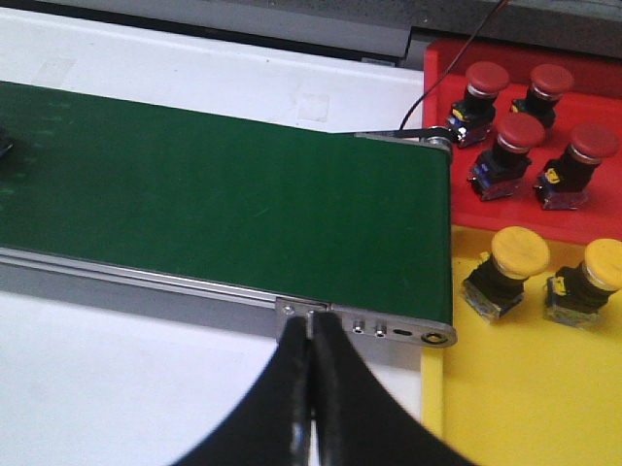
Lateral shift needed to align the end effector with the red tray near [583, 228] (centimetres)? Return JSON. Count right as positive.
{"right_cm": 23.9}
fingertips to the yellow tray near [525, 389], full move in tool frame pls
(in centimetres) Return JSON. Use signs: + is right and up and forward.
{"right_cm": 15.0, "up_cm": -15.6, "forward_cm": 17.2}
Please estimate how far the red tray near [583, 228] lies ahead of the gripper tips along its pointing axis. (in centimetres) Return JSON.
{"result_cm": 28.9}
